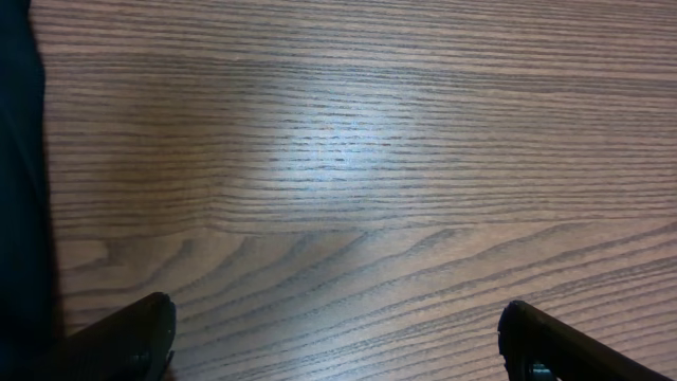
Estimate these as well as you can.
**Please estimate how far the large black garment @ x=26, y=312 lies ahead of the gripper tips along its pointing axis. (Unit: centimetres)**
Approximately 3.9 centimetres.

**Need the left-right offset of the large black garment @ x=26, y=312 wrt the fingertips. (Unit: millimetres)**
Left 135 millimetres.

